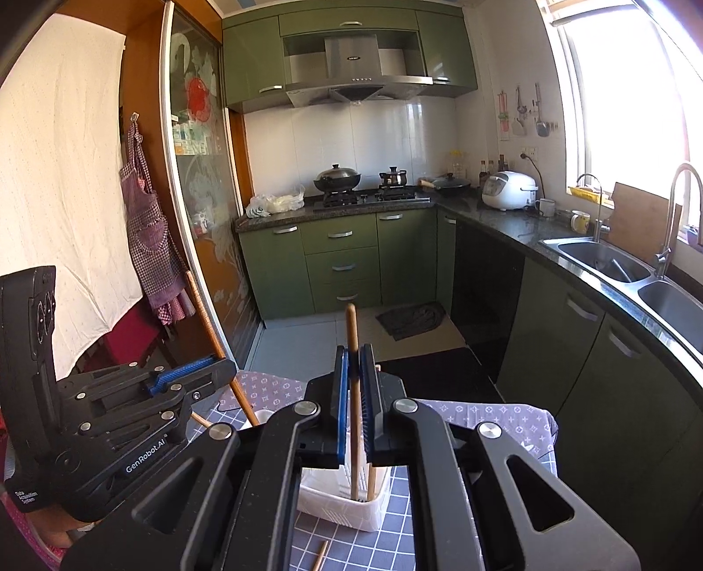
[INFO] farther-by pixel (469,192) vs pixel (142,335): 2 feet.
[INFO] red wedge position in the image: Not in this picture.
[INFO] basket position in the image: (343,501)
